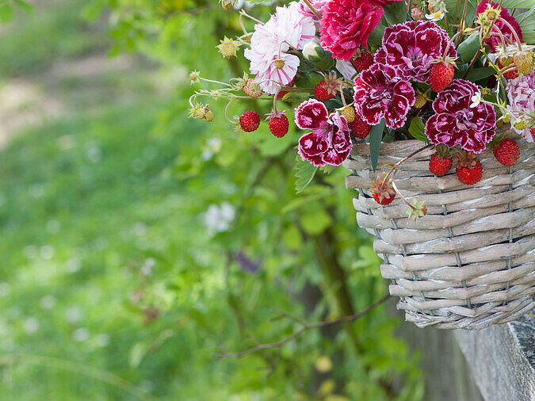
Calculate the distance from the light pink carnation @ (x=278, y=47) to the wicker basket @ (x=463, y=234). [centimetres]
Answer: Best guess: 18.4 cm.
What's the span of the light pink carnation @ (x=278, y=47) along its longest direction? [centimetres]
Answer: Roughly 6.2 cm at its longest.
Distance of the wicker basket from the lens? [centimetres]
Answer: It's 77.8 cm away.
